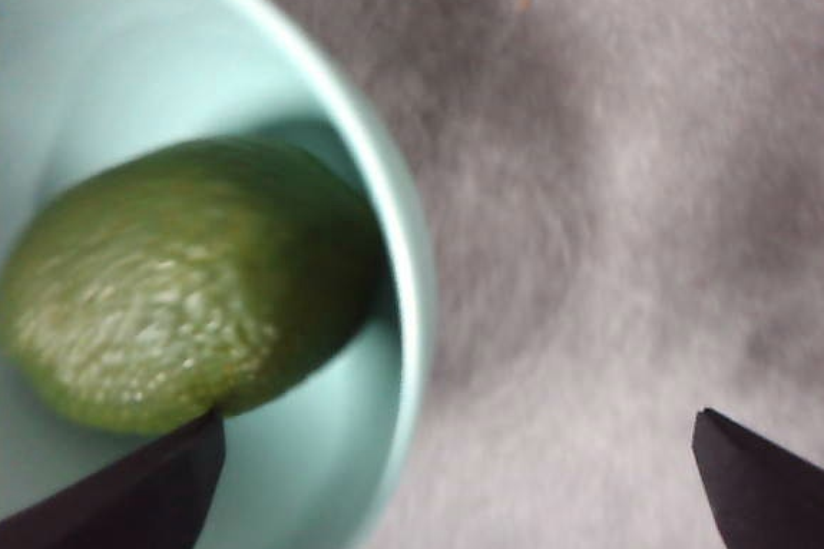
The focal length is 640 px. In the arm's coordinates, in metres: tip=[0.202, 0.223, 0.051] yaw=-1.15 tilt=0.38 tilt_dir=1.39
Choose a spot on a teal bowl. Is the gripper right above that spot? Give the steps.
Teal bowl: at (132, 48)
Spot straight below the gripper: (501, 382)
Error right in the image ≈ -0.067 m
Error up in the image ≈ 0.071 m
Image right, in the arm's axes = (cos(yaw), sin(yaw)) = (cos(-1.15), sin(-1.15)) = (0.408, -0.913)
Image up, in the arm's axes = (-sin(yaw), cos(yaw)) = (0.913, 0.408)
Move = error right × image right + error up × image up = -0.067 × (0.408, -0.913) + 0.071 × (0.913, 0.408) = (0.037, 0.090) m
New position = tip + move = (0.202, 0.223) + (0.037, 0.090) = (0.239, 0.313) m
Distance to move = √(0.037² + 0.090²) = 0.097 m
Lined up (within 0.02 m)? 0.097 ≥ 0.02, so no
